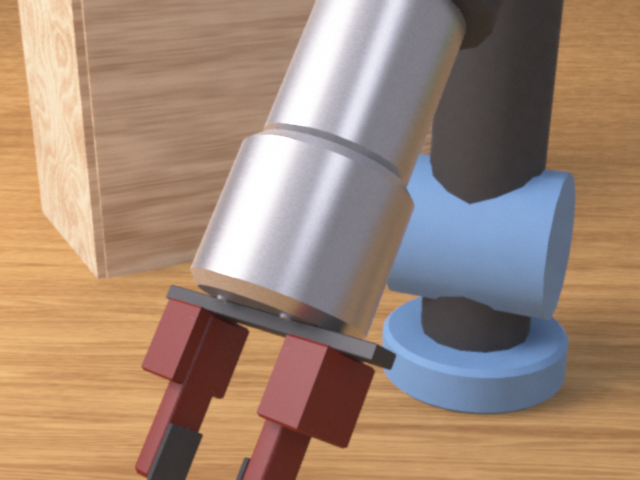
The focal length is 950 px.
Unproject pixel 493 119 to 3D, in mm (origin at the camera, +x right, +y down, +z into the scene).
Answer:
(111, -77, 609)

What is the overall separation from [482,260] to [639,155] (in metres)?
0.69

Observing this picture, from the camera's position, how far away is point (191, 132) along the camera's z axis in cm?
86.0

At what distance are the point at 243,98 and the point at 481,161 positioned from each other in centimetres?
32.1

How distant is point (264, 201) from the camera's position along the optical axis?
328mm

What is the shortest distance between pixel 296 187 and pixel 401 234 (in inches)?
1.86

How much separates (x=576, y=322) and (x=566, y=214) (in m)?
0.16

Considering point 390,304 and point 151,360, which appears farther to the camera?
point 390,304

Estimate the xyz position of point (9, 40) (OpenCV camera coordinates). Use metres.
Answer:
(-0.670, -0.430, 2.045)

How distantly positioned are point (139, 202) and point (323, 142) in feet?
1.81

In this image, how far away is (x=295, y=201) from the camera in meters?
0.33

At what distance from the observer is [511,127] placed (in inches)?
24.02

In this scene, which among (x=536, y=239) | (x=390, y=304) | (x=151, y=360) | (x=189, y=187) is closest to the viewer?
(x=151, y=360)

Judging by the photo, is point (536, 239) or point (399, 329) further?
point (399, 329)

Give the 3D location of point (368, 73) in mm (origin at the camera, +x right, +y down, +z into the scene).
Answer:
(17, -60, 340)

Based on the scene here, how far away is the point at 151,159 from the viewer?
85.0 cm

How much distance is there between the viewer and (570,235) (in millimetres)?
686

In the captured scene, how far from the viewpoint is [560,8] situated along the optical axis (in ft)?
2.00

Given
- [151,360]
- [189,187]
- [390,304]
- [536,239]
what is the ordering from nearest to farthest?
[151,360] → [536,239] → [390,304] → [189,187]

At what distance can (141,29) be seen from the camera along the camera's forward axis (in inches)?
31.77

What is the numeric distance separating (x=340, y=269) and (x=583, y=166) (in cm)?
92.5

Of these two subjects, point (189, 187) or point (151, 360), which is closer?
point (151, 360)

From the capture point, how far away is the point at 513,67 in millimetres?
599
